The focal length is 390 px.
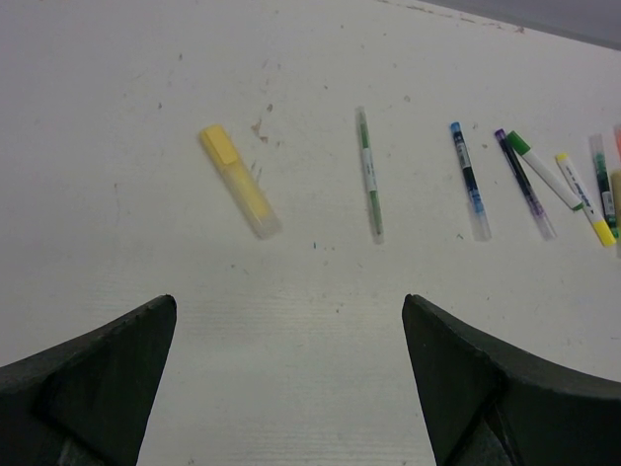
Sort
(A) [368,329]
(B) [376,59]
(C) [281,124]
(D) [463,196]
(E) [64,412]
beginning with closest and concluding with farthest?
(E) [64,412] < (A) [368,329] < (C) [281,124] < (D) [463,196] < (B) [376,59]

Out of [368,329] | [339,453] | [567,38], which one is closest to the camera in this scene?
[339,453]

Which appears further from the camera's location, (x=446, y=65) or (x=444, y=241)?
(x=446, y=65)

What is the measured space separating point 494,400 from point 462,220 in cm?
35.9

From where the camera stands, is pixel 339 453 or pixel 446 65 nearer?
pixel 339 453

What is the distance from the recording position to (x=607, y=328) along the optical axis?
413 mm

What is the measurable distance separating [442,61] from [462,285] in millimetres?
281

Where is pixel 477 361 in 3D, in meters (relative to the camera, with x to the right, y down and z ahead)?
(0.037, 0.029, 0.085)

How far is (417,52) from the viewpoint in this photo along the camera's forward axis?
1.542 ft

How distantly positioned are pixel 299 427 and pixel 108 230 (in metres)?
0.227

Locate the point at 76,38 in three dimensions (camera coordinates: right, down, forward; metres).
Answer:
(-0.224, -0.186, 0.369)

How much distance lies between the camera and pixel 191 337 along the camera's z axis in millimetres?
313

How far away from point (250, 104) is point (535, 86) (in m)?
0.381

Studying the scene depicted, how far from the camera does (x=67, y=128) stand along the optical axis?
34.0 centimetres

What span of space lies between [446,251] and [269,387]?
0.220 meters

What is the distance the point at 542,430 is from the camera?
6.2cm

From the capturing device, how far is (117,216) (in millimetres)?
328

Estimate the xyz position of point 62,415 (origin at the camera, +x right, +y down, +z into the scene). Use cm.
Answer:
(-5.0, 3.7, 7.7)

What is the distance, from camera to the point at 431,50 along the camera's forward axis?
1.566 ft

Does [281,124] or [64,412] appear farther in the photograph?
[281,124]

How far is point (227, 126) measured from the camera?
37.8 centimetres

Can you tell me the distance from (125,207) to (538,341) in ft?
1.373

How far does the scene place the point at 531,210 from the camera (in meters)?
0.437
